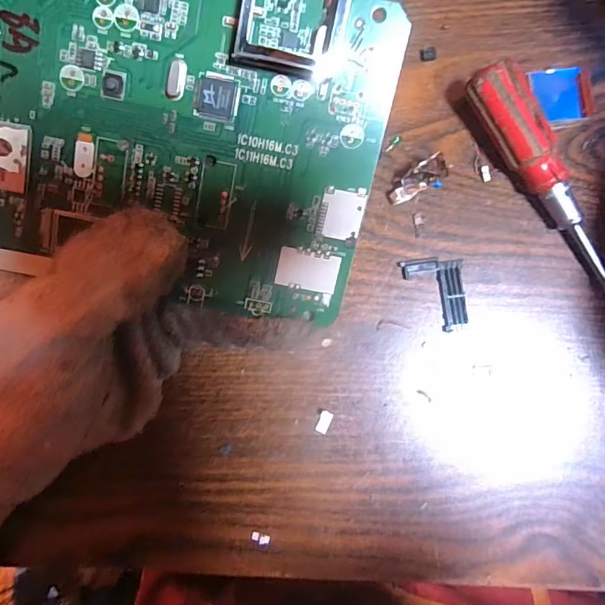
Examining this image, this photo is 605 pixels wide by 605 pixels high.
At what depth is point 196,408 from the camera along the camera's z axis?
24.4cm

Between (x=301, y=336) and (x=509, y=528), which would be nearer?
(x=301, y=336)

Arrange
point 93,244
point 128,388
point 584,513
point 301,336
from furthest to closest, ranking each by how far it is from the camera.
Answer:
point 584,513 > point 128,388 > point 301,336 > point 93,244

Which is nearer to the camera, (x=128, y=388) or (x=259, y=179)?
(x=259, y=179)

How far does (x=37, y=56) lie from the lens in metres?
0.13

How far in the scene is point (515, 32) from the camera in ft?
0.79

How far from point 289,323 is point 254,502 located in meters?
0.13

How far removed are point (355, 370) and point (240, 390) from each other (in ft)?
0.19

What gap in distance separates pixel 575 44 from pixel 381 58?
0.568ft

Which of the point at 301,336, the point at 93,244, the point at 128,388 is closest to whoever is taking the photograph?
the point at 93,244

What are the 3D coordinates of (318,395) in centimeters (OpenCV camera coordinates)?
(0.7, 4.5, 24.2)

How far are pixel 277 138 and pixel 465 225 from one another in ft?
0.45

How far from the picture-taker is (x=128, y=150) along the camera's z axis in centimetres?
13.6

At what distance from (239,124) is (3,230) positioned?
0.08m

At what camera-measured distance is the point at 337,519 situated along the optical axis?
24.1 centimetres

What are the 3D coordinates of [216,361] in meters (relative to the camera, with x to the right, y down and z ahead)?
(-0.045, 0.029, 0.244)

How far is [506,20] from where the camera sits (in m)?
0.24

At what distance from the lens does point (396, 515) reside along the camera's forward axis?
0.24 metres

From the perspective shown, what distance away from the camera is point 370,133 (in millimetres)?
140

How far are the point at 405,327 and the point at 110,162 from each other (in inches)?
6.33

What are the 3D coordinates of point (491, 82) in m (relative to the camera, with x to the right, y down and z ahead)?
(0.087, -0.103, 0.220)

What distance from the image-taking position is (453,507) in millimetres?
241
